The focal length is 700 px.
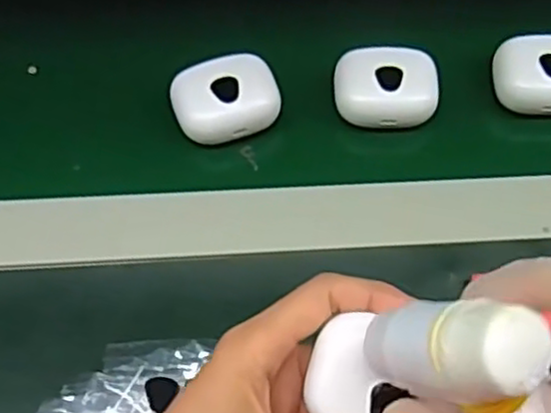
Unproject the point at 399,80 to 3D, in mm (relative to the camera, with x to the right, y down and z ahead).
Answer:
(71, -70, 408)

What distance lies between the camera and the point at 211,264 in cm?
37.7

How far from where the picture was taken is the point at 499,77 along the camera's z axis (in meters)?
0.42

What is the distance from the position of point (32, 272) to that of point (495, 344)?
0.881 ft

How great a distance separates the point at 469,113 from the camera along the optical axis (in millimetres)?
459

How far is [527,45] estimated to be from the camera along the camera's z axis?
0.42m

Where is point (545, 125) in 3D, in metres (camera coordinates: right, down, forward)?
(0.175, -0.052, 0.453)

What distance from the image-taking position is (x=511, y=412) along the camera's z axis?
191mm

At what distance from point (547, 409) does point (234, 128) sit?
260 millimetres

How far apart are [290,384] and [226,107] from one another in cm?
19.4

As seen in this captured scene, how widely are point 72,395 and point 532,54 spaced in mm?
315

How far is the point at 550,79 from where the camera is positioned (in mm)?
408

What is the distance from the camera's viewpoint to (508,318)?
0.560 feet

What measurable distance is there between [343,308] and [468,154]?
9.10 inches

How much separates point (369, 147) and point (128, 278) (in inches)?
6.66

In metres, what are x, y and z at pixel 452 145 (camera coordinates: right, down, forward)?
(0.113, -0.038, 0.446)

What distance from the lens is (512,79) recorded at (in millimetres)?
417

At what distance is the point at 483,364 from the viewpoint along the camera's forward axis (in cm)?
16.8
